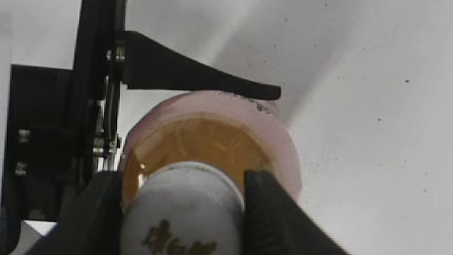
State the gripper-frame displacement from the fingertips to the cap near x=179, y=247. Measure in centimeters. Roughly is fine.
Left 0cm; down 0cm; back 1cm.
